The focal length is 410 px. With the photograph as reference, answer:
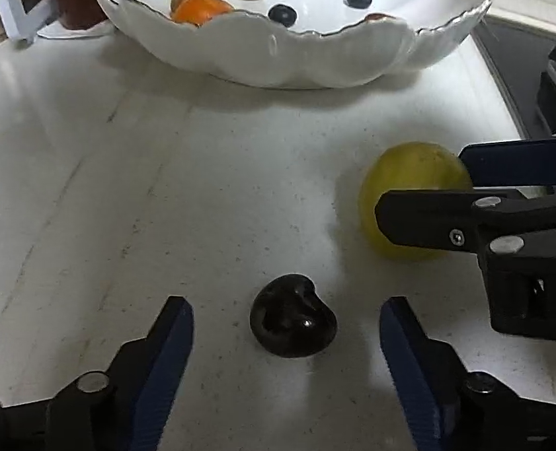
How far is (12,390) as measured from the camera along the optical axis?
0.421 feet

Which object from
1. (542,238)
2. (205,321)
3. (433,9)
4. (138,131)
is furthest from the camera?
(433,9)

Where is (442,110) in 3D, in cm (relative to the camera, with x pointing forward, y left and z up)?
(23.2, -10.3, 7.1)

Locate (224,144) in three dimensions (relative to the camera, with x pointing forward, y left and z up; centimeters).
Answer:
(21.1, 2.8, 4.3)

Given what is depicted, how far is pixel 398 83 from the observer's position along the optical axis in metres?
0.249

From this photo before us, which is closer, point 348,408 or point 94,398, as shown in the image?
point 94,398

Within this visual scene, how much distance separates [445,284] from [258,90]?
0.159 m

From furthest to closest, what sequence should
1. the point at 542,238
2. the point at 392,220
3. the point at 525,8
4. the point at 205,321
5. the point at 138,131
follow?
the point at 525,8 > the point at 138,131 > the point at 205,321 > the point at 392,220 > the point at 542,238

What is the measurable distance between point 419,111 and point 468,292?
0.122 metres

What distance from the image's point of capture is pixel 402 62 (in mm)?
200

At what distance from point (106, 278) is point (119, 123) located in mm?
107

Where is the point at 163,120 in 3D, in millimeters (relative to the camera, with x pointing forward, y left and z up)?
(225, 67, 60)

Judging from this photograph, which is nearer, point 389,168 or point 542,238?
point 542,238

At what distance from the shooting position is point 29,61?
0.283 metres

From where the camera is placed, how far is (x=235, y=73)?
20.3 centimetres

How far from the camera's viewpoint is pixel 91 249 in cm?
17.0

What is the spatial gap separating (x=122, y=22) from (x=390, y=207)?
7.33 inches

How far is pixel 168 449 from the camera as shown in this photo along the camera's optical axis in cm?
12.1

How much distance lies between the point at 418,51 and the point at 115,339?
0.655 feet

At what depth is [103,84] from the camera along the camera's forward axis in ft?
0.825

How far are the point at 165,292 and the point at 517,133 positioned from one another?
0.224m

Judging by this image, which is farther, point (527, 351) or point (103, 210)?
point (103, 210)

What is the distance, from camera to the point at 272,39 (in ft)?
0.549
